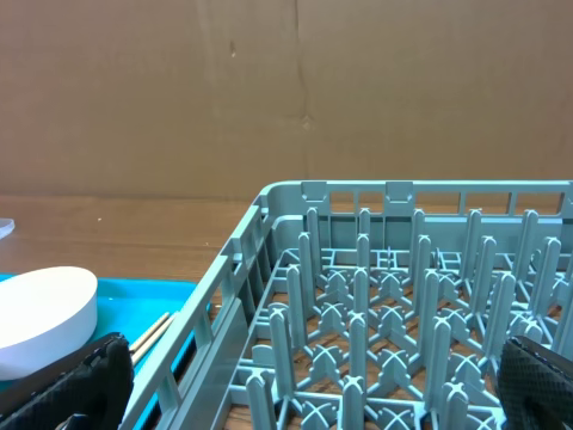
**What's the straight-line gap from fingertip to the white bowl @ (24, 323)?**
39.6 cm

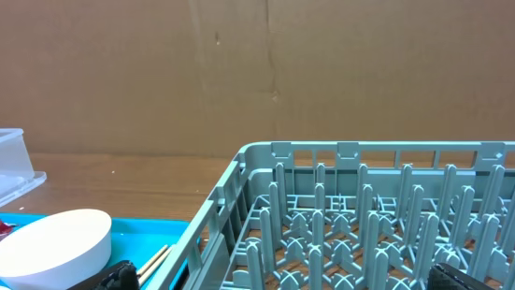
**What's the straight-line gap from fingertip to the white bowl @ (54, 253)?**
39.5 cm

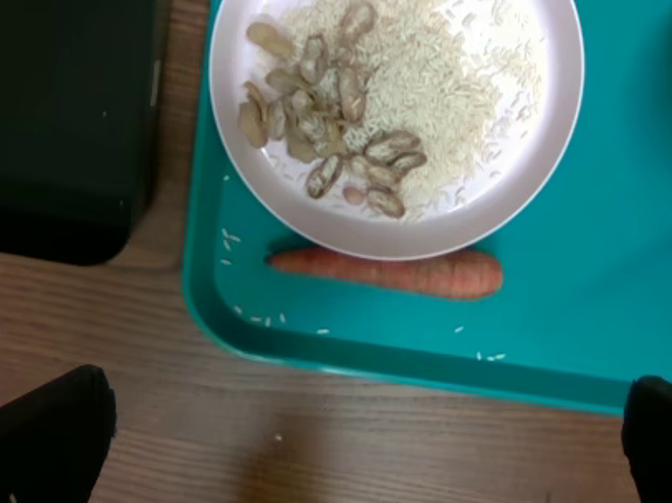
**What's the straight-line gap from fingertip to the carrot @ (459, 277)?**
19.9 cm

